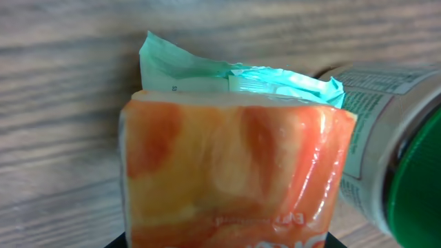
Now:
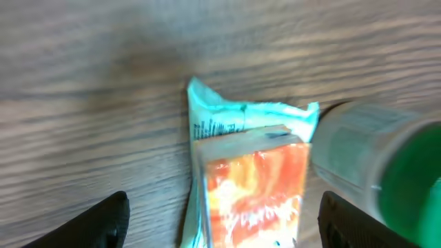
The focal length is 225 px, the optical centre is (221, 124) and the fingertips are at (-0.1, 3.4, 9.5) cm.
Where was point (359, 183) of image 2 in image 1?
[364, 174]
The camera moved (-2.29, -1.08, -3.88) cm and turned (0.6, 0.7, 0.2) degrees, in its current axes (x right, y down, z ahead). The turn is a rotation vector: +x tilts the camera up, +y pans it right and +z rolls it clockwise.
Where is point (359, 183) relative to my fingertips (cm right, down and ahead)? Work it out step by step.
In image 1: (364, 174)
Lens distortion: small
Without the rotation = (364, 174) rotated by (-0.6, -0.7, -0.2) degrees = (361, 176)
Shift in y = 176 − 183 = -7 px, too small to triangulate
Estimated depth ≈ 12.7 cm
Right of the camera = (x − centre x) × depth / focal length = (359 − 221) × 12.7 / 225 = 7.8 cm
Down from the camera = (y − centre y) × depth / focal length = (183 − 124) × 12.7 / 225 = 3.3 cm
Offset = (right, down, depth) − fingertips = (7.8, 3.3, 12.7) − (-0.1, 3.4, 9.5) = (7.9, -0.1, 3.2) cm
Between the fingers? no
